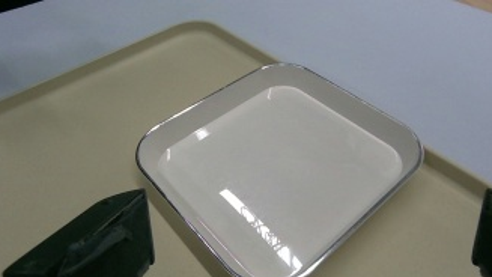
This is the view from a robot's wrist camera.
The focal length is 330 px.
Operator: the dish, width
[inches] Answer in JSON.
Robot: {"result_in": 6.0}
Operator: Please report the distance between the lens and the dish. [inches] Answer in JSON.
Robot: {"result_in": 8.8}
